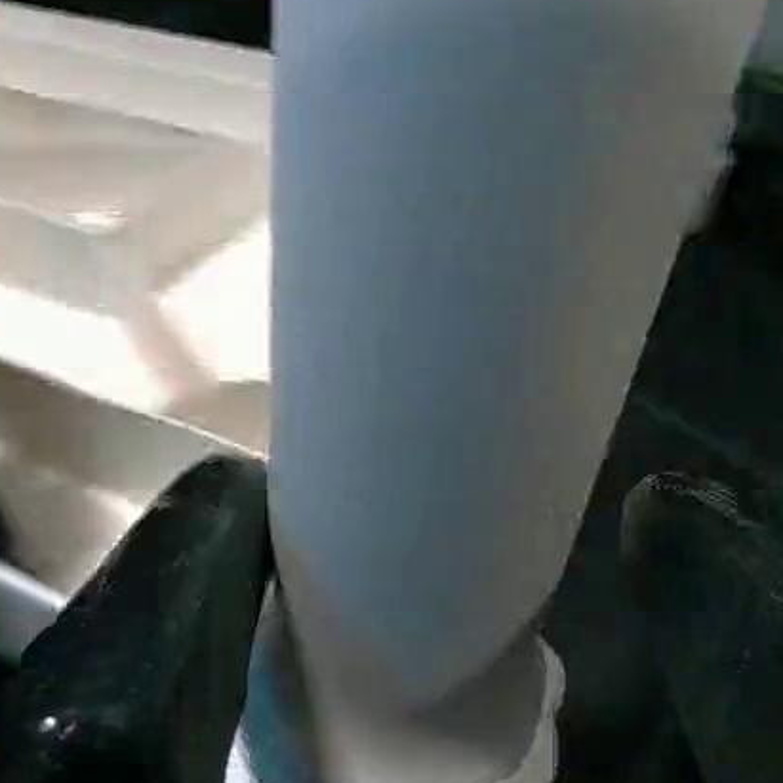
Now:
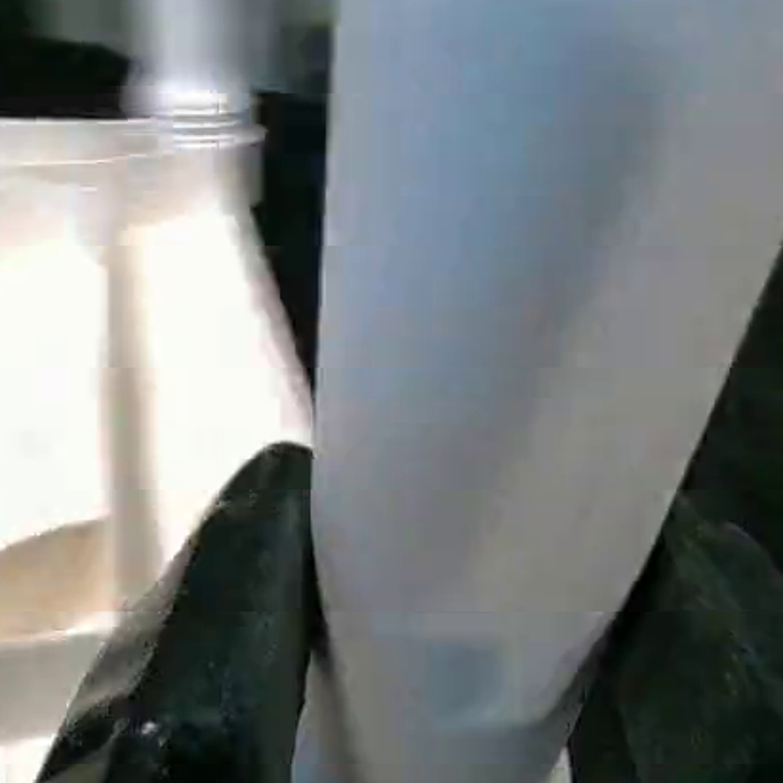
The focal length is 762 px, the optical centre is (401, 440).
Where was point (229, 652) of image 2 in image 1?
on the gripper
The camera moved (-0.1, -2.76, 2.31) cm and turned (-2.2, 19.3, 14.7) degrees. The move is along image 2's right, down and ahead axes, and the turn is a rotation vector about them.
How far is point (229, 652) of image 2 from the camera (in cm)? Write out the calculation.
In image 1: it moves with the camera, so can't triangulate
Depth by eye ≈ 5.5 cm
